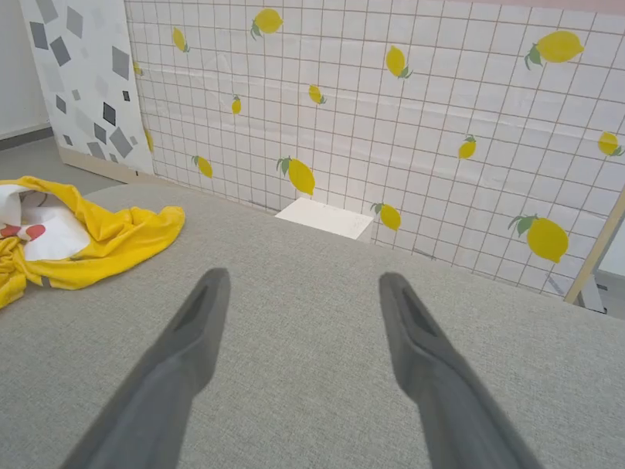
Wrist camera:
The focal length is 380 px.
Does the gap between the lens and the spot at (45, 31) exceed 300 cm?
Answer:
no
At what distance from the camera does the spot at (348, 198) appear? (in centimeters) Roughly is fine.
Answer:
101 cm
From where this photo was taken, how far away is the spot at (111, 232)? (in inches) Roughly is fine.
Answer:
15 in
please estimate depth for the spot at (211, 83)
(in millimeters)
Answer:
1039 mm
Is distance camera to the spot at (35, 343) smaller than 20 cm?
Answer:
no
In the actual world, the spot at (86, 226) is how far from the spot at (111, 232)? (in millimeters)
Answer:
27 mm
